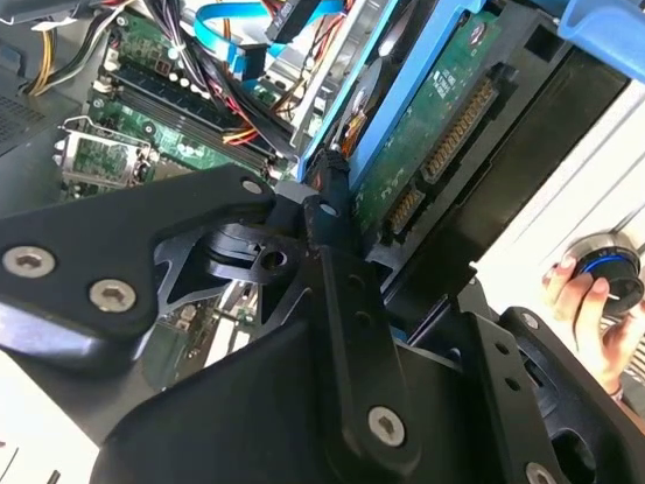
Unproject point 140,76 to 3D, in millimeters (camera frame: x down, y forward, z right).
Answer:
(-128, 355, -140)

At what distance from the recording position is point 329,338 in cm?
7.5

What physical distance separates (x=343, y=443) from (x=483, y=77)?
0.235 feet

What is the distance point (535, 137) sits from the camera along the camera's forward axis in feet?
0.284

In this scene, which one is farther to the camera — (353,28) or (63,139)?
(63,139)

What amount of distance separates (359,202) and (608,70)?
68 millimetres

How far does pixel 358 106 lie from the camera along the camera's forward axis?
16.6 cm

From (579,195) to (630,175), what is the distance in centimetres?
4.7

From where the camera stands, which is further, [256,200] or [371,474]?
[256,200]

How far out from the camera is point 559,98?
0.269ft

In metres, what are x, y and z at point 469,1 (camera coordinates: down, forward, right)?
(-0.055, 0.103, 0.034)

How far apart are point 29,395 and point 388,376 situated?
5.0cm

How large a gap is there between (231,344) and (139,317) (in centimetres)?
43.8

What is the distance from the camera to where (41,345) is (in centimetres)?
6.3

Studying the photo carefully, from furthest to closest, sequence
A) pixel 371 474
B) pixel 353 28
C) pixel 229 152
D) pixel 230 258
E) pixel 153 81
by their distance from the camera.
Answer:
pixel 229 152 → pixel 153 81 → pixel 353 28 → pixel 230 258 → pixel 371 474

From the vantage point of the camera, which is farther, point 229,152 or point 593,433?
point 229,152

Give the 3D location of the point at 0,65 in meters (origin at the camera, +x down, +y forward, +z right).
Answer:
(-0.144, 0.379, -0.263)

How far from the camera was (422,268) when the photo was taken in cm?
10.8

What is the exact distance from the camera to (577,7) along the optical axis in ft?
0.240

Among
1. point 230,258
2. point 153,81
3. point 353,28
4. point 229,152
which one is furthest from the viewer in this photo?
point 229,152

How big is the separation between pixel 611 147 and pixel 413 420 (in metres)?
0.425

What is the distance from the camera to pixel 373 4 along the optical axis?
21.2 centimetres

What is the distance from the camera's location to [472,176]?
9.4 centimetres
